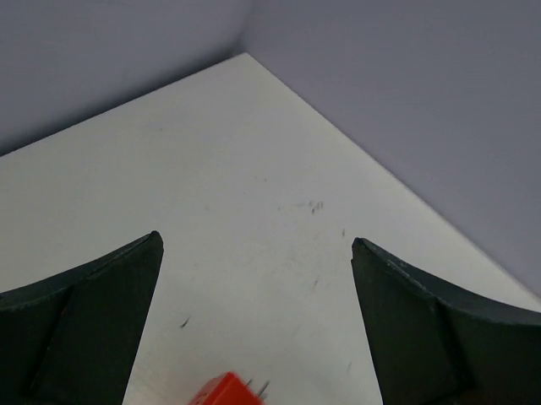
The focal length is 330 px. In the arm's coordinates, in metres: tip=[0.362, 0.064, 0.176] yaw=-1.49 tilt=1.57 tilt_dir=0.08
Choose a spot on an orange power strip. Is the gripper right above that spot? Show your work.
Orange power strip: at (224, 390)
Going straight down, the gripper lands at: (180, 344)
Error right in the picture ≈ 0.029 m
Error up in the picture ≈ -0.036 m
Picture right, in the arm's axes = (cos(yaw), sin(yaw)) = (cos(-1.49), sin(-1.49)) = (0.081, -0.997)
Picture up, in the arm's axes = (-sin(yaw), cos(yaw)) = (0.997, 0.081)
Move = error right × picture right + error up × picture up = 0.029 × (0.081, -0.997) + (-0.036) × (0.997, 0.081) = (-0.034, -0.032) m
Goal = tip + move = (0.362, 0.064) + (-0.034, -0.032) = (0.328, 0.032) m
Distance to move = √((-0.034)² + (-0.032)²) = 0.047 m
Lined up (within 0.02 m)? 0.047 ≥ 0.02, so no
